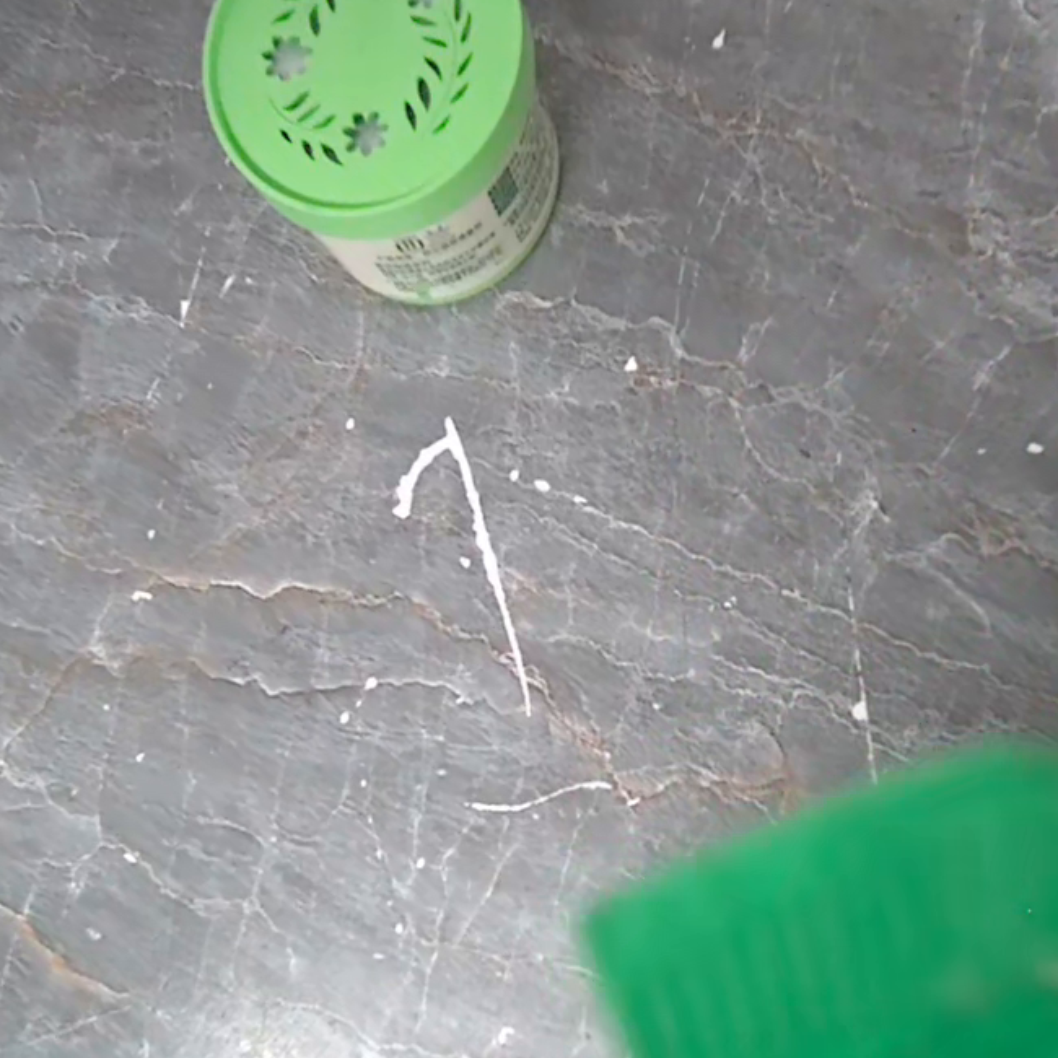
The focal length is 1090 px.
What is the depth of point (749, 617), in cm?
25.1
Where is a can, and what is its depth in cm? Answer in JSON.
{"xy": [370, 62], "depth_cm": 22.2}
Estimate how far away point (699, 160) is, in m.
0.264
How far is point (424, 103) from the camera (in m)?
0.220
